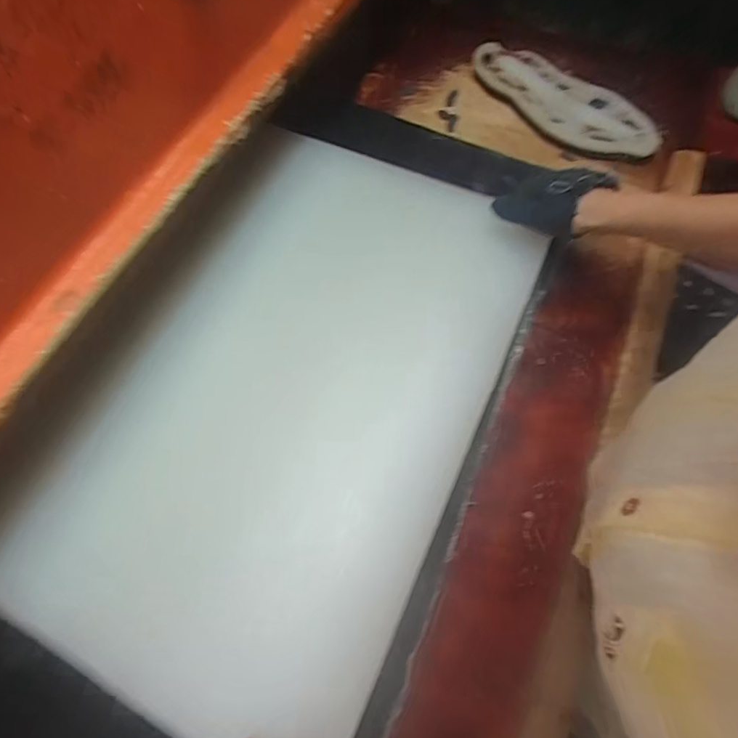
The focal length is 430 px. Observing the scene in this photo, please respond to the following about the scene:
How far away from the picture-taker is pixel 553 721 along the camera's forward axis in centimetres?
35.6

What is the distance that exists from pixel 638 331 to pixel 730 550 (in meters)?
0.34

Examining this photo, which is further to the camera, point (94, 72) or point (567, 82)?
point (567, 82)

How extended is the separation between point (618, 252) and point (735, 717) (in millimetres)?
474

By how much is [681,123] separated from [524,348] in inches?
42.24

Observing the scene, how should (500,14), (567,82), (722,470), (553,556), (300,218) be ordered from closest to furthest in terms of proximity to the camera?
1. (722,470)
2. (553,556)
3. (300,218)
4. (567,82)
5. (500,14)

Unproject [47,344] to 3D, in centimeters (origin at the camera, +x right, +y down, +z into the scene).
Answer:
(-23.6, -1.8, 30.4)

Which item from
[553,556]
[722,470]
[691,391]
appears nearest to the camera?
[722,470]

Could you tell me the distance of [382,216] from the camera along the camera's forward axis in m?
0.56

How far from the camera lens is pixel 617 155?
58.9cm

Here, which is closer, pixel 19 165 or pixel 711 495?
pixel 711 495

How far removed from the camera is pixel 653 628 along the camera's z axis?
0.20m

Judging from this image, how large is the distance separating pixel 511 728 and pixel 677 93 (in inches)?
52.83

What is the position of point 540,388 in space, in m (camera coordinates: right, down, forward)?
(0.183, 0.020, 0.475)

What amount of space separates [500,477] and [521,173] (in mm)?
390

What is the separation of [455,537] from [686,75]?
1.23 meters

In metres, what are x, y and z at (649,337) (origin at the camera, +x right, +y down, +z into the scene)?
(0.298, -0.034, 0.479)

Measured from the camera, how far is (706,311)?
1.873 feet

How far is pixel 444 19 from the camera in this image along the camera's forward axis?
29.80 inches

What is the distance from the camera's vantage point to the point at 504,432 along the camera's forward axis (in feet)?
1.51

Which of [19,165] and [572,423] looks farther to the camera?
[572,423]

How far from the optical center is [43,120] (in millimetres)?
262

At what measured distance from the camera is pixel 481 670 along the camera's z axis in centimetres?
38.3
